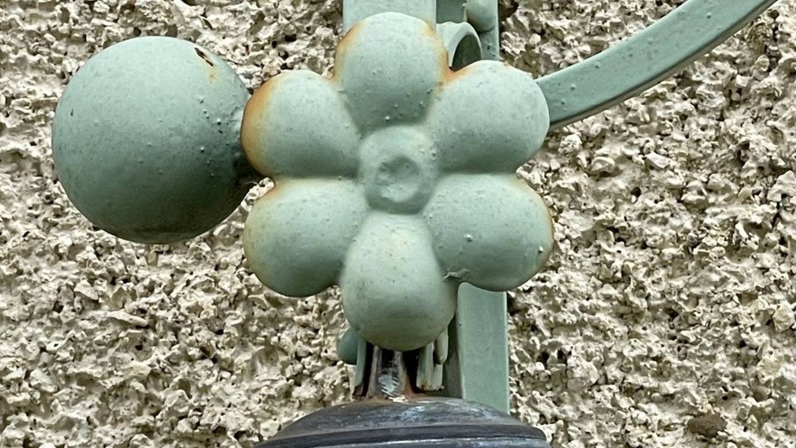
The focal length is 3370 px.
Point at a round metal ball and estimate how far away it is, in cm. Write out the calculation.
Location: (153, 141)
Edges: (137, 38), (168, 242)
Size in pixels = √((168 - 137)² + (242 - 38)²) = 206 px
True size ≈ 5.2 cm
Depth = focal length × true size / size in pixels = 3370 × 5.2 / 206 = 85.1 cm
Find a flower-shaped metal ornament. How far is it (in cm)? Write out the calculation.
Location: (396, 180)
Edges: (301, 297), (481, 61)
Size in pixels = √((481 - 301)² + (297 - 61)²) = 297 px
True size ≈ 7.3 cm
Depth = focal length × true size / size in pixels = 3370 × 7.3 / 297 = 82.8 cm
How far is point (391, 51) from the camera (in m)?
0.820
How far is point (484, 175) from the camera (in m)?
0.830
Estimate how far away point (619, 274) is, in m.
1.050
